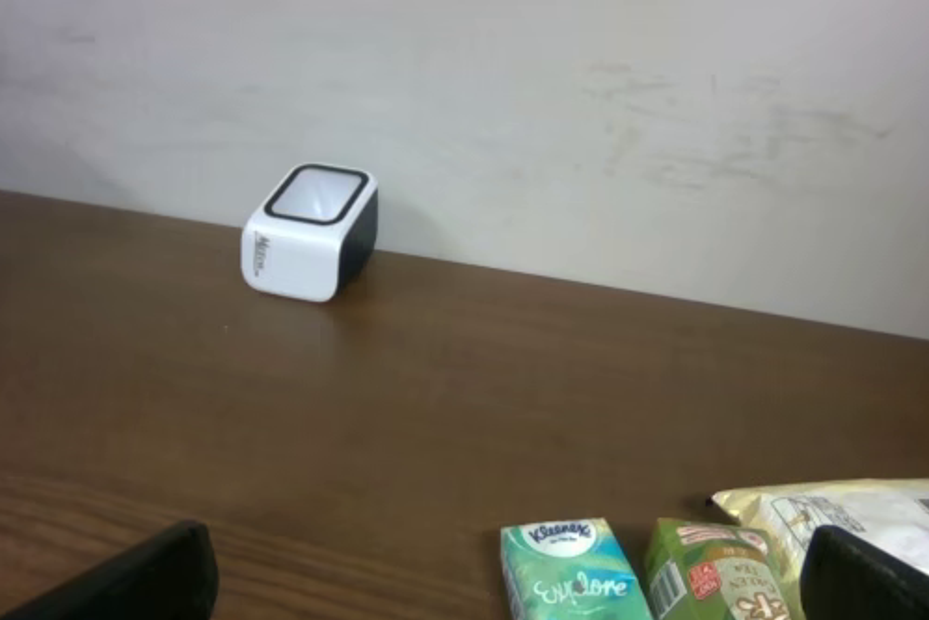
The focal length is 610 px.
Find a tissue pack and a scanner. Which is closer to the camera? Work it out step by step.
Tissue pack: at (566, 594), depth ≈ 26.1 cm
Scanner: at (313, 231), depth ≈ 50.9 cm
Depths: 26.1 < 50.9
Answer: tissue pack
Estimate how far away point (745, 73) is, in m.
0.520
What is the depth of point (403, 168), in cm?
61.1
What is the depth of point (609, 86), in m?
0.543
